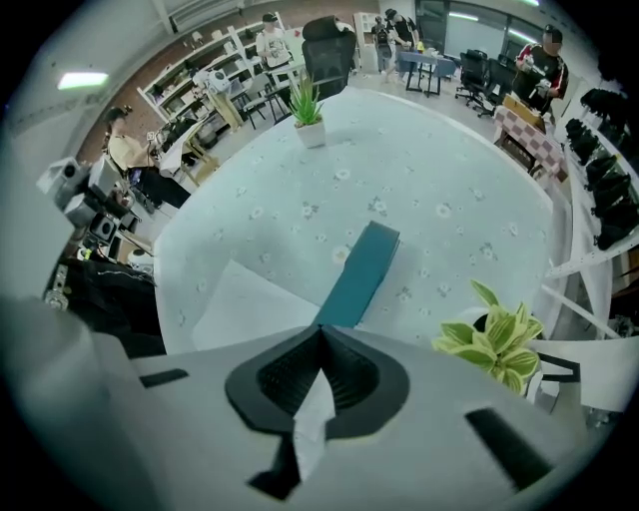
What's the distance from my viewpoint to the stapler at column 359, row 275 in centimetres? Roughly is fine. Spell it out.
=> eleven centimetres
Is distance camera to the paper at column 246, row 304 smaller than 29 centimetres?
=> yes
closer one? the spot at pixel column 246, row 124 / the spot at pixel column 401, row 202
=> the spot at pixel column 401, row 202
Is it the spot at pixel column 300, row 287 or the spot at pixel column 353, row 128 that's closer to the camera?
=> the spot at pixel column 300, row 287
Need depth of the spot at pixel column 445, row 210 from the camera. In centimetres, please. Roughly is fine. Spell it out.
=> sixteen centimetres
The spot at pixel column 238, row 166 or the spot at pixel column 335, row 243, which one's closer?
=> the spot at pixel column 335, row 243
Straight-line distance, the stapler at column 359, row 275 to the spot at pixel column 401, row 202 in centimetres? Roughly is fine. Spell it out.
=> thirteen centimetres
